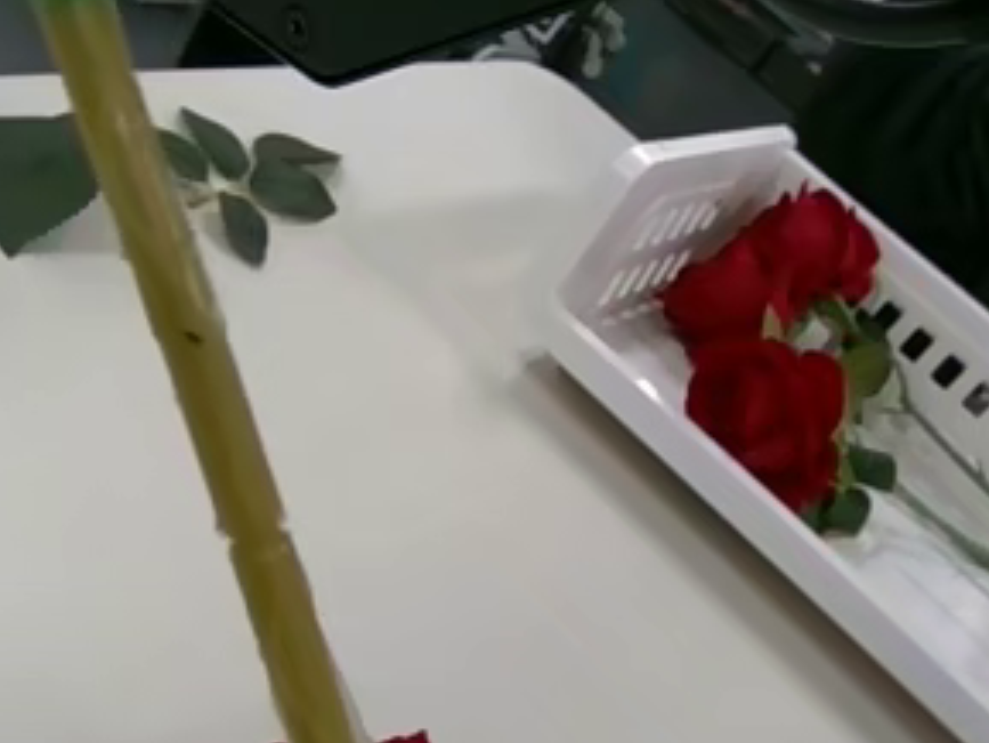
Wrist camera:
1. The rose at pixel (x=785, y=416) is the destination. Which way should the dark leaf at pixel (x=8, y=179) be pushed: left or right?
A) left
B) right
B
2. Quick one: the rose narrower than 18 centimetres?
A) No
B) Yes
B
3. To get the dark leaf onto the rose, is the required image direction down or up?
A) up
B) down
B
